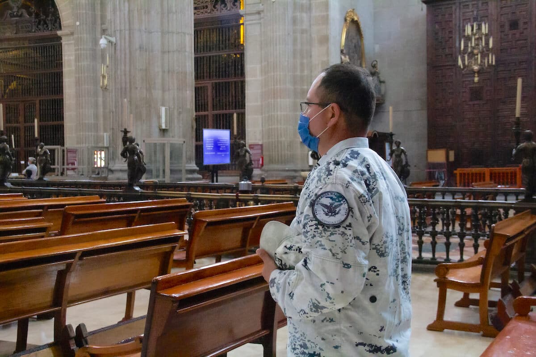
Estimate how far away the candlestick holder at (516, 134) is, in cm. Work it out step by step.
Edges: (515, 117), (518, 145)
Actual size ≈ 32.0 cm
Size in pixels = √((518 - 515)² + (145 - 117)²) = 28 px
Focal length ≈ 510 px
Depth = focal length · actual size / size in pixels = 510 · 32.0 / 28 = 582.9 cm
